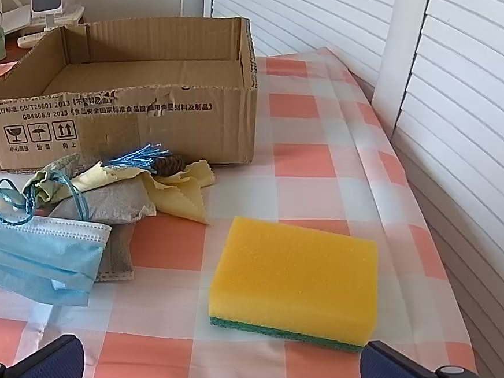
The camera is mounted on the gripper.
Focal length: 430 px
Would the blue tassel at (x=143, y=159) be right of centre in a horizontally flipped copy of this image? yes
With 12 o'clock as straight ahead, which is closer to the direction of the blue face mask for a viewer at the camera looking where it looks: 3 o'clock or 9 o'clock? 9 o'clock
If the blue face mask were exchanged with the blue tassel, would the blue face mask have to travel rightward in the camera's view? yes
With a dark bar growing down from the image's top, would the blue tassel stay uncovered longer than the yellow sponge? no
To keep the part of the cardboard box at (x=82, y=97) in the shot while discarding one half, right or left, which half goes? right
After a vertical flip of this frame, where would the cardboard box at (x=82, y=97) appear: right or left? left
